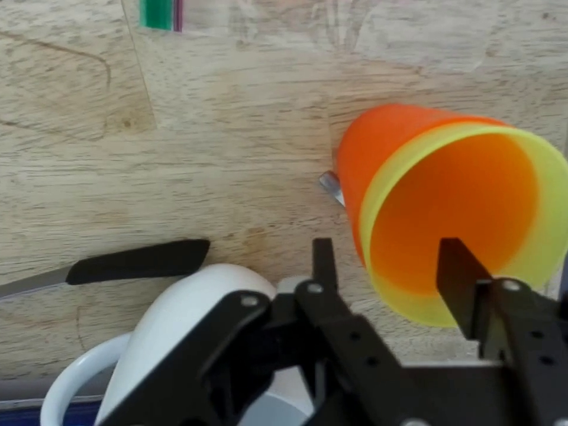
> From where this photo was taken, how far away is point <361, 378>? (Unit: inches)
3.2
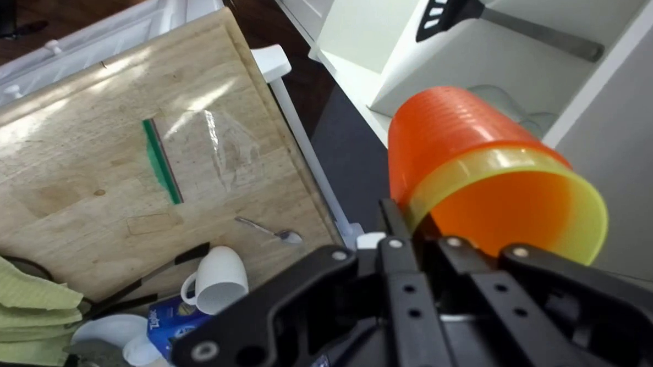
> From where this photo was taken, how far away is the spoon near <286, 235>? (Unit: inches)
32.9
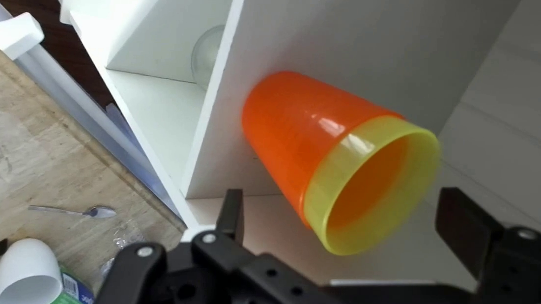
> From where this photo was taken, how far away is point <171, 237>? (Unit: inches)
35.0
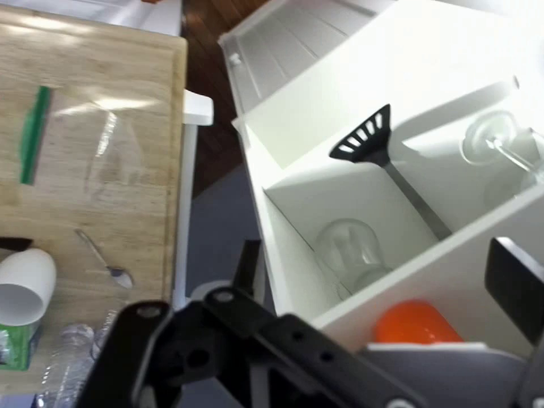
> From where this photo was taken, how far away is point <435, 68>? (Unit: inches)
24.8
